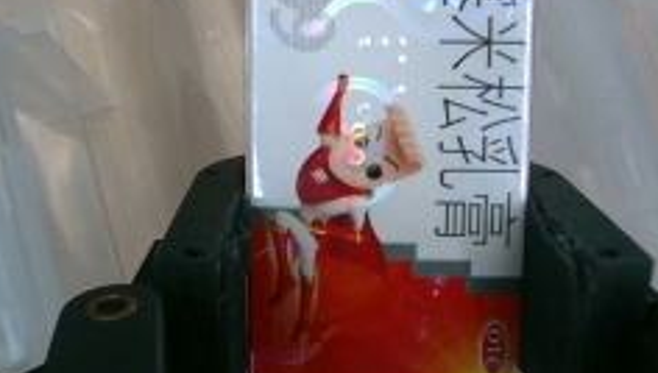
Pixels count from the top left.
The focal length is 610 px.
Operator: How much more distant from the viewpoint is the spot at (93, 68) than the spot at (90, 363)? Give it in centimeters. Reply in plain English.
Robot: The camera's distance to the spot at (93, 68) is greater than its distance to the spot at (90, 363) by 21.1 cm.
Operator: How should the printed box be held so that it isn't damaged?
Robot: Grip it gently by its two sides, without squeezing hard enough to crush it.
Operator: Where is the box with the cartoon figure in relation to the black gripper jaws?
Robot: The box is between the two black gripper jaws.
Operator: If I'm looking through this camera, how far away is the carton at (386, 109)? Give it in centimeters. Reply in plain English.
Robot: The camera is separated from the carton at (386, 109) by 8.7 cm.
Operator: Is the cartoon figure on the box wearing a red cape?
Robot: Yes, it is.
